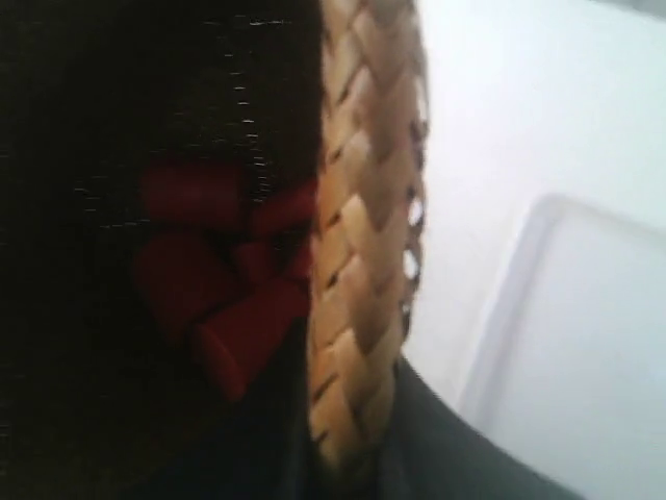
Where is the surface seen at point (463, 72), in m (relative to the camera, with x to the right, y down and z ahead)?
(0.140, -0.164, 0.544)

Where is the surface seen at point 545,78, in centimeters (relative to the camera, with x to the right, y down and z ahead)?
(22.0, -15.3, 53.0)

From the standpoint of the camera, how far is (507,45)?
0.555m

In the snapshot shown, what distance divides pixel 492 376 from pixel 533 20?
0.394m

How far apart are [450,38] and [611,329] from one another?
0.342 metres

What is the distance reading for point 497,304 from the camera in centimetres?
42.7

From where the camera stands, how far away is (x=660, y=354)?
39.7 centimetres

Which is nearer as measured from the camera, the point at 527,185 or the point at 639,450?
the point at 639,450

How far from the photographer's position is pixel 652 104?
0.504 metres

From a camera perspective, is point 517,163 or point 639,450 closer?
point 639,450

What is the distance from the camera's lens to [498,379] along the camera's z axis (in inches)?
15.70

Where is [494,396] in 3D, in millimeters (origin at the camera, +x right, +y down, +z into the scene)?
(124, 128, 393)

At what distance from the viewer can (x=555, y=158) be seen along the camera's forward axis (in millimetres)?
487

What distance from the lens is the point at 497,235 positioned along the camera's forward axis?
0.456m

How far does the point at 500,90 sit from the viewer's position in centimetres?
52.9

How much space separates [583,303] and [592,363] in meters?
0.048

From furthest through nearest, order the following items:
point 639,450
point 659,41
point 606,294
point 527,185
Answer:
point 659,41
point 527,185
point 606,294
point 639,450

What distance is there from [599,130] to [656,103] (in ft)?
0.217

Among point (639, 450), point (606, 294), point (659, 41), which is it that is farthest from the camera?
point (659, 41)

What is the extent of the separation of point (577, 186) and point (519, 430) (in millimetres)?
224

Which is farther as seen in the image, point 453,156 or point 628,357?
point 453,156

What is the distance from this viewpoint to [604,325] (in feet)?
1.350

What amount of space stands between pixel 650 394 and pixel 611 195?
17.3 cm
